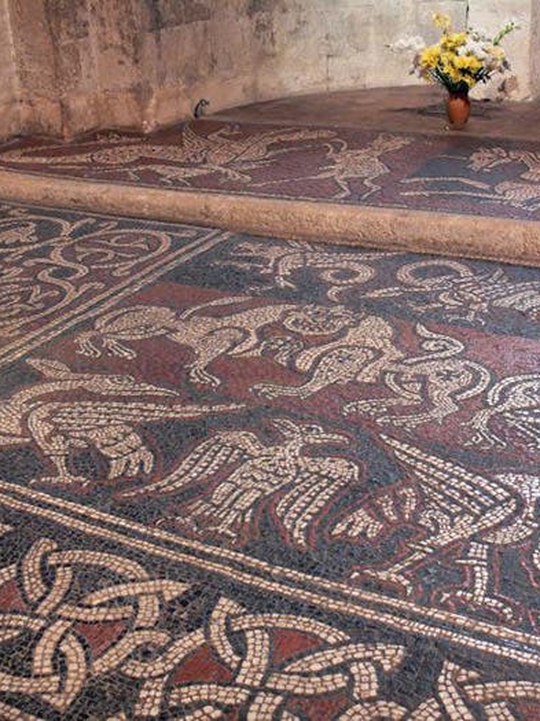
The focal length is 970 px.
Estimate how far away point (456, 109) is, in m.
6.199
